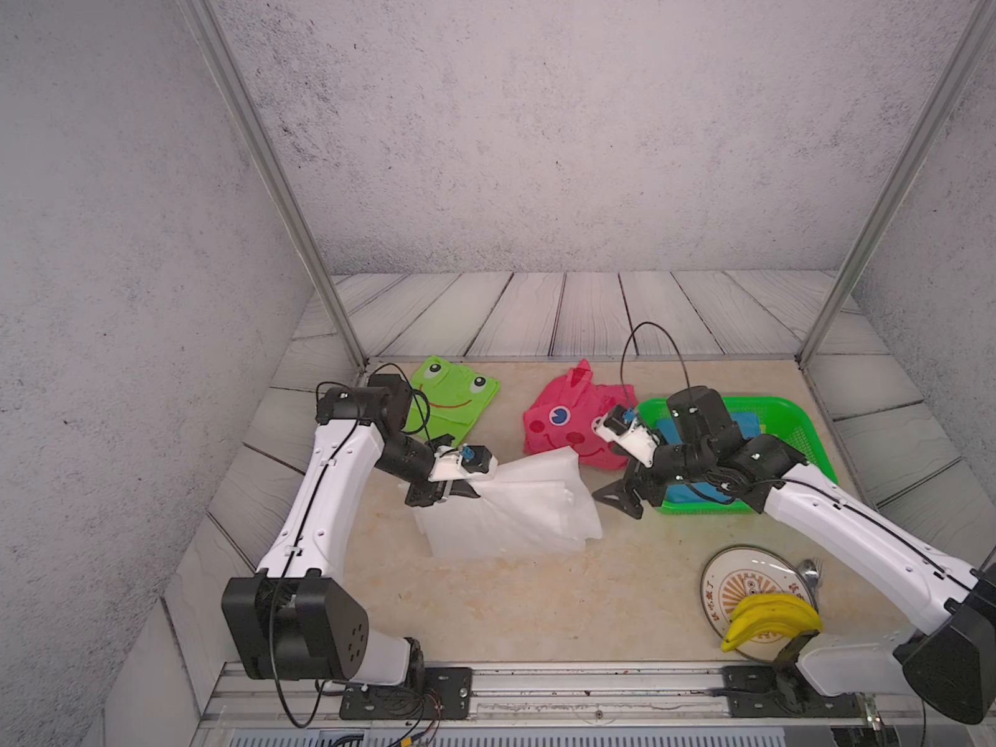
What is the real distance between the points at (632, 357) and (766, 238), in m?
0.428
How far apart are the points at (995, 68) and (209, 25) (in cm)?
120.2
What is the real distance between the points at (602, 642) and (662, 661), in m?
0.100
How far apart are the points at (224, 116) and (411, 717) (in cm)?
101.3
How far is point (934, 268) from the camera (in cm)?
84.2
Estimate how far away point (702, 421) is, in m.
0.584
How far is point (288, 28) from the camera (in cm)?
73.8
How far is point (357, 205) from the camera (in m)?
0.956
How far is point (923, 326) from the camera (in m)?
0.872
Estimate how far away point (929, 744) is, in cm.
70.0
